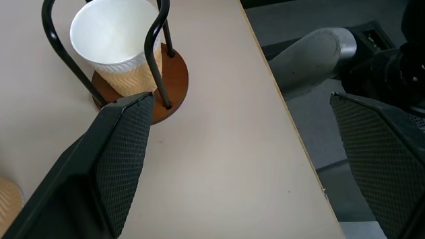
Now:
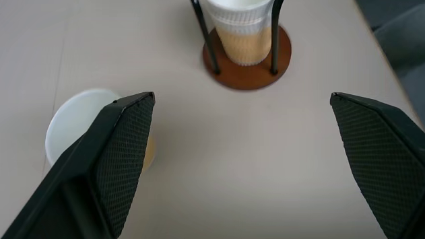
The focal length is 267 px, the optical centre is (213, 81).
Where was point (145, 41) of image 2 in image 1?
[24, 70]
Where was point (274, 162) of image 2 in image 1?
[170, 204]
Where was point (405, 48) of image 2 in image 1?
[305, 67]
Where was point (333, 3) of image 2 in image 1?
[232, 29]
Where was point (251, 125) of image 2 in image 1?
[146, 164]
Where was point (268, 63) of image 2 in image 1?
[165, 94]
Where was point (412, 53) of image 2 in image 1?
[310, 72]
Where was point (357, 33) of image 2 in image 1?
[255, 59]
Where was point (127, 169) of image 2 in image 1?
on the gripper
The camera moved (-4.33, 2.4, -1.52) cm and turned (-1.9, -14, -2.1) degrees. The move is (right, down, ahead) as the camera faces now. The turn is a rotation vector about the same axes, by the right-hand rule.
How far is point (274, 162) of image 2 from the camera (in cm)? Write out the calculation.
Same point in image 1: (170, 204)
Lens distortion: small
Without the rotation = (170, 204) rotated by (1.9, 14, 2.1) degrees = (232, 192)
Shift in x = 232 - 274 = -42 px
Pixels from centre = 232 - 213 = 19 px
Depth = (focal length * move right - pixels from centre * move ahead) / shift = (267 * (-4.33) - 19 * (-1.52)) / (-42) = (-1156.11 - (-28.88)) / (-42) = -1127.23 / (-42) = 26.8 cm
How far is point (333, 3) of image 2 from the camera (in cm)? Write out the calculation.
Same point in image 1: (232, 29)
Lens distortion: small
Without the rotation = (232, 29) rotated by (1.9, 14, 2.1) degrees = (303, 19)
Shift in x = 303 - 333 = -30 px
Pixels from centre = 303 - 213 = 90 px
Depth = (focal length * move right - pixels from centre * move ahead) / shift = (267 * (-4.33) - 90 * (-1.52)) / (-30) = (-1156.11 - (-136.8)) / (-30) = -1019.31 / (-30) = 34.0 cm
